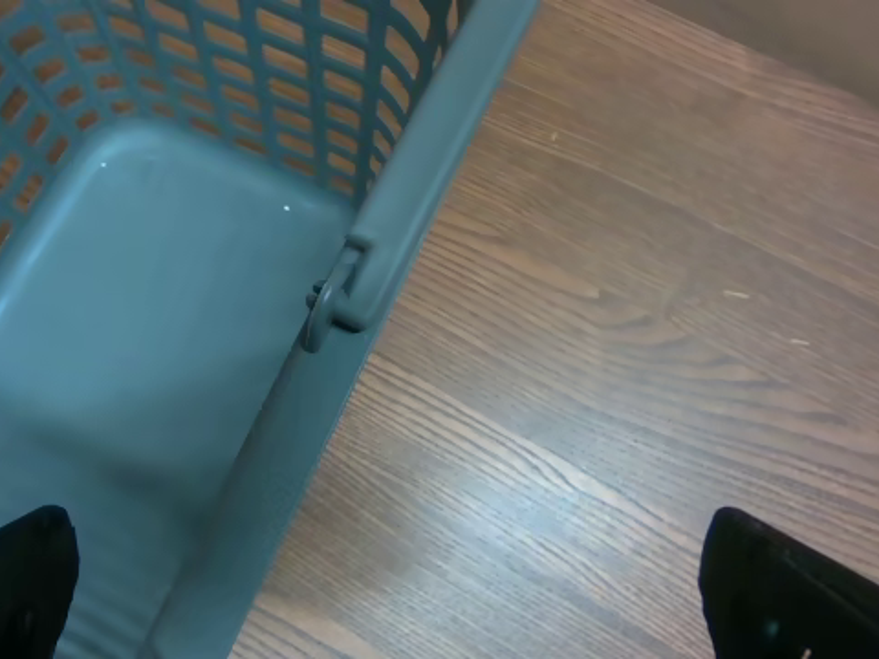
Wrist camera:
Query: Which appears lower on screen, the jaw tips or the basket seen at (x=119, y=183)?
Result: The jaw tips are lower in the camera image.
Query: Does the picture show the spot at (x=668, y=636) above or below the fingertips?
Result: In the picture, the spot at (x=668, y=636) is below the fingertips.
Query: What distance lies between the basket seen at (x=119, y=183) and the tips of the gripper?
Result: I'd put it at 0.398 m.
